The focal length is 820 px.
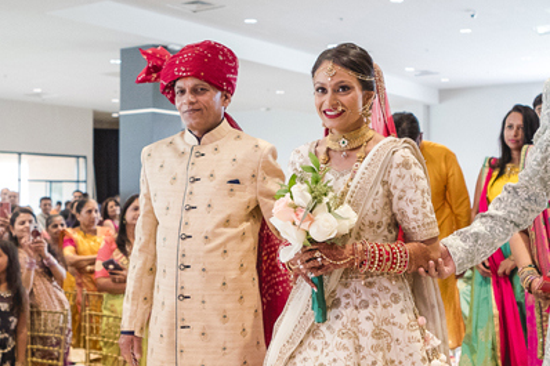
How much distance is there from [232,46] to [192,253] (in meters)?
9.39

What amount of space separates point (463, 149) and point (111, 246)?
1294cm

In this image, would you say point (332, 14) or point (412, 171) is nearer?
point (412, 171)

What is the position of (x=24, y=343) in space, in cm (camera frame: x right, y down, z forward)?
(-136, 87, 450)

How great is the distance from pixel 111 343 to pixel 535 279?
2.63 metres

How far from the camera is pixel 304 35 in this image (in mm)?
11468

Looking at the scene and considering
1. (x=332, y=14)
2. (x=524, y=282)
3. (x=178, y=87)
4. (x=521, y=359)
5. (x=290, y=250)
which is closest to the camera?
(x=290, y=250)

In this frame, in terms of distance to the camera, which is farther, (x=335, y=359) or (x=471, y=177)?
(x=471, y=177)

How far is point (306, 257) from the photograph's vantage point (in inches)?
75.8

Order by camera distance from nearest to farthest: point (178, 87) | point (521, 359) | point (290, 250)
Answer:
point (290, 250) < point (178, 87) < point (521, 359)

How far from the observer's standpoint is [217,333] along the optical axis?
2442mm

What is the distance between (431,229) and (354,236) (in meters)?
0.20

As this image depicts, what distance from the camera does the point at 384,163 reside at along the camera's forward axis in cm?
210

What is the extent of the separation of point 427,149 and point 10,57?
9.62 metres

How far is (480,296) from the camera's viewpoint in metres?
3.96

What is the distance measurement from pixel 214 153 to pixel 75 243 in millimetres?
3728

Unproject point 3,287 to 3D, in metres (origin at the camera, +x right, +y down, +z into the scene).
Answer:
(-1.44, 0.56, 4.45)

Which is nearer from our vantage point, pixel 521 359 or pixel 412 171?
pixel 412 171

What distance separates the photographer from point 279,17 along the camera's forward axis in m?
10.3

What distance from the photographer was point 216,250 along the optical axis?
96.8 inches

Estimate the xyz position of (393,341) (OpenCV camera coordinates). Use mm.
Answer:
(299, 402, 2044)

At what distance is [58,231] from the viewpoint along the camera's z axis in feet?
21.4

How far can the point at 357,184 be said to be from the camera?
2087 mm
